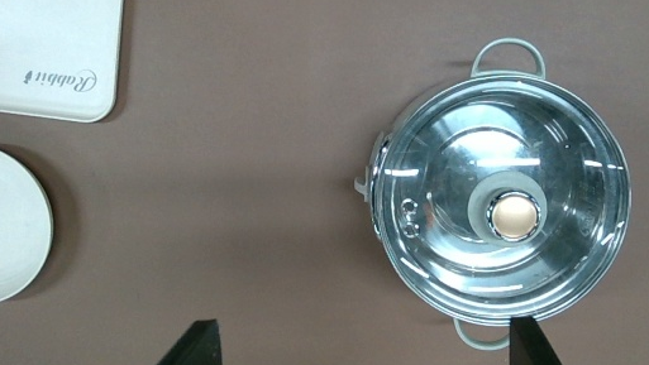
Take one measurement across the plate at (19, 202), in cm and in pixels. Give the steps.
Physical size ≈ 15.6 cm
Edges: (21, 164), (21, 291)
Apparent size = 291 − 164 = 127 px
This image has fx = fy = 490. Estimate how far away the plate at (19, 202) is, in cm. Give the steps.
Distance from the camera = focal length × physical size ÷ apparent size = 490 × 15.6 ÷ 127 = 60.2 cm
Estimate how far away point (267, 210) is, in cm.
60.3
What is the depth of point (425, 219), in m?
0.526
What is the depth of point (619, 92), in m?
0.588
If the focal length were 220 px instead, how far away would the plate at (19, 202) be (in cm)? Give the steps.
Distance from the camera = focal length × physical size ÷ apparent size = 220 × 15.6 ÷ 127 = 27.0 cm
